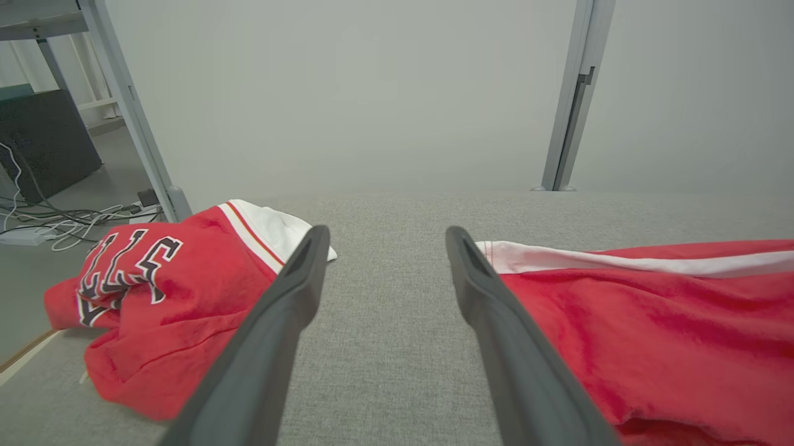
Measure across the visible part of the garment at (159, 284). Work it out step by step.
Actual span ≈ 15.4 cm
Opposite edges: (91, 380), (217, 205)
Span in pixels = √((217 - 91)² + (380 - 205)²) = 216 px
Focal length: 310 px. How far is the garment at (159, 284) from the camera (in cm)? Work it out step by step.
Distance = focal length · actual span / span in pixels = 310 · 15.4 / 216 = 22.1 cm
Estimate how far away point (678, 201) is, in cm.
36.2
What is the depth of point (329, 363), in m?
0.210
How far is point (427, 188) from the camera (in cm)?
75.8
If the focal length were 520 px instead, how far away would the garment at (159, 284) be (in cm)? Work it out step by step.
Distance = focal length · actual span / span in pixels = 520 · 15.4 / 216 = 37.1 cm
